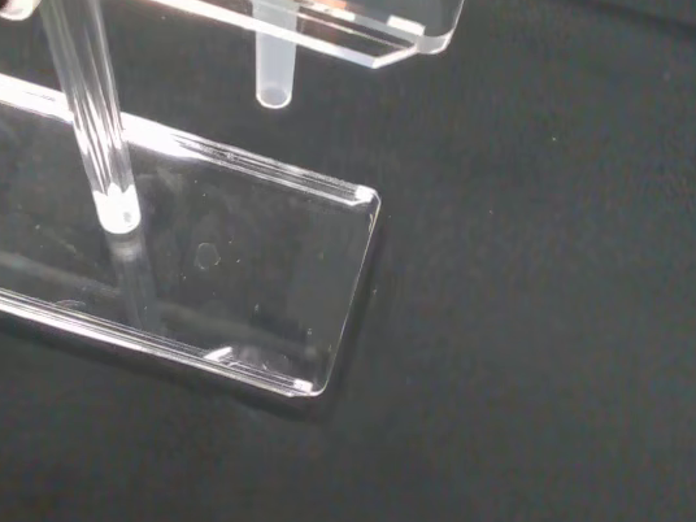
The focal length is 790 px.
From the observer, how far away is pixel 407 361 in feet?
1.03

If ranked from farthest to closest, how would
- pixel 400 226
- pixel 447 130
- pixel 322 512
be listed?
pixel 447 130 > pixel 400 226 > pixel 322 512

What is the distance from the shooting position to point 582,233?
35.4 centimetres

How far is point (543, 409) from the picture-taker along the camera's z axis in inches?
12.34

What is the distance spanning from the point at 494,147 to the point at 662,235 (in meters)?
0.08

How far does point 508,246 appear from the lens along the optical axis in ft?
1.13

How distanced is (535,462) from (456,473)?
3.1 centimetres

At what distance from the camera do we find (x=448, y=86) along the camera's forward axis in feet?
1.25

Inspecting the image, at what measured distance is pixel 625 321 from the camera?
337 mm

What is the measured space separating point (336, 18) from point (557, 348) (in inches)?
8.46

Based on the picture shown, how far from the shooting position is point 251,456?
11.37 inches

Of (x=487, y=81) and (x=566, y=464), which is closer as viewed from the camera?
(x=566, y=464)

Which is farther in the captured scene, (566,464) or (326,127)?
(326,127)

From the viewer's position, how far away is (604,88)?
0.39 m

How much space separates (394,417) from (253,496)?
0.199 feet

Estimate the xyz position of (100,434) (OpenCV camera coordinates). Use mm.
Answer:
(-89, 63, 285)

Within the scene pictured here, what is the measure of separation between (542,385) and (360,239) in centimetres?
9.4

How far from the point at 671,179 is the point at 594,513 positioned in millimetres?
163

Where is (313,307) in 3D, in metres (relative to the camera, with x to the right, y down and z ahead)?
(-0.014, 0.019, 0.318)

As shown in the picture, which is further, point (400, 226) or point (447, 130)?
point (447, 130)

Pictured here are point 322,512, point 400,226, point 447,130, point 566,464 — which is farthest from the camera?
point 447,130

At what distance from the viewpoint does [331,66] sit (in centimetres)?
37.7

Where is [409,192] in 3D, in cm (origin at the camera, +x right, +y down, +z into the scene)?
(2.7, -3.0, 35.1)
